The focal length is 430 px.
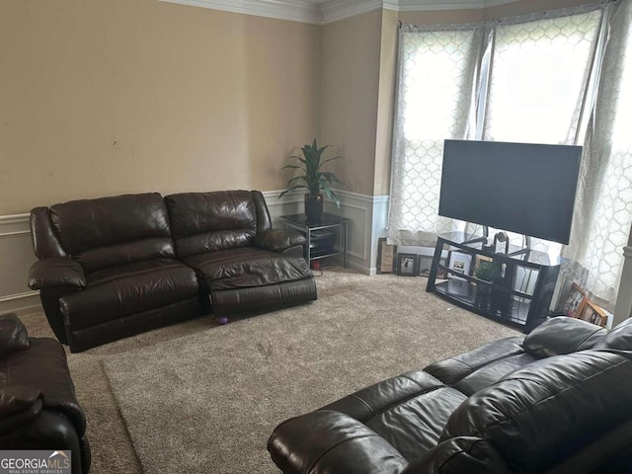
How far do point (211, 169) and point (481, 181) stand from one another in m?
2.58

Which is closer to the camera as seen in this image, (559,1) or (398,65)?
(559,1)

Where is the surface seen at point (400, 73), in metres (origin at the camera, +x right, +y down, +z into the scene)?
(0.83, -1.60, 4.22)

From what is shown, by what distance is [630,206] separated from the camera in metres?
2.93

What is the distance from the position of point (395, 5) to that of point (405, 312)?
2871 mm

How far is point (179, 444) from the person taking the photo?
2074 millimetres

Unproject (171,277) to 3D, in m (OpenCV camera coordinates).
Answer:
(-1.10, 0.31, 3.26)

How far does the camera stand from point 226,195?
13.6 feet

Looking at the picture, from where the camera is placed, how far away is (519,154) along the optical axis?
3.37m

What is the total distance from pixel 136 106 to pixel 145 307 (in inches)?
74.0

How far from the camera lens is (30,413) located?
1521 millimetres

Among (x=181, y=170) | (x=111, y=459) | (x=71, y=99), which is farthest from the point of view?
(x=181, y=170)

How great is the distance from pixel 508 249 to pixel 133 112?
3.47m

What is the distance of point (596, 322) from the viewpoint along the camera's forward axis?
3.02 m

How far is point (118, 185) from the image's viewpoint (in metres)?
3.90

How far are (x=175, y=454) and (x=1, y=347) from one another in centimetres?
95

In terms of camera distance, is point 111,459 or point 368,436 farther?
point 111,459

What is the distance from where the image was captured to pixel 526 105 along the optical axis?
11.8ft

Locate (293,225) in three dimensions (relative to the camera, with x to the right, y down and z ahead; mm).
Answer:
(-238, -121, 4602)

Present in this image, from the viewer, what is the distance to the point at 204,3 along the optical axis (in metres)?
4.00

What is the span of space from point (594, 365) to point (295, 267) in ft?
8.83

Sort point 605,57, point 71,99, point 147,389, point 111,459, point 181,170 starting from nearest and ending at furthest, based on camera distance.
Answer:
point 111,459
point 147,389
point 605,57
point 71,99
point 181,170

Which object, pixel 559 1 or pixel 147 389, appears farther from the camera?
pixel 559 1
